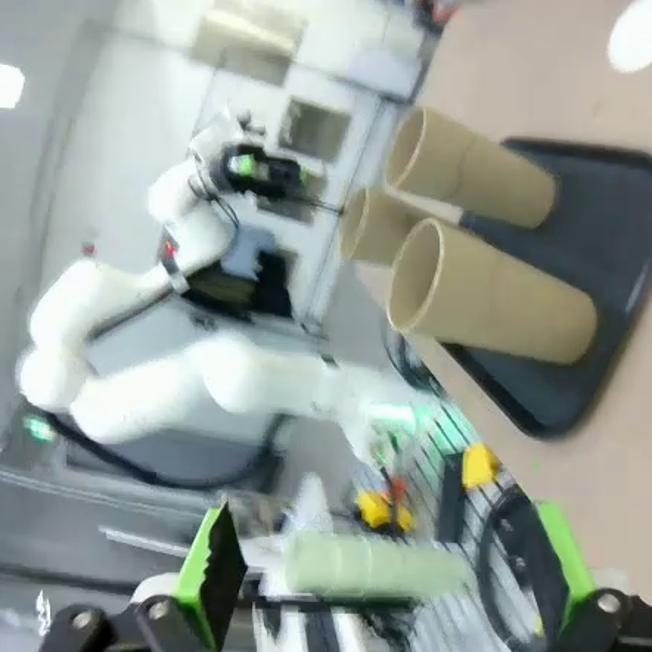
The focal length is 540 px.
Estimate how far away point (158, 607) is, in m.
0.09
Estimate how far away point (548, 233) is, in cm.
49.8
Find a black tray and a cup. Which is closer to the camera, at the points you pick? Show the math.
Black tray: pixel (599, 242), depth ~ 42.6 cm
Cup: pixel (459, 291), depth ~ 35.4 cm
Compare the depths: 35.4 < 42.6
Closer to the camera: cup
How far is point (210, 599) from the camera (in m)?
0.11
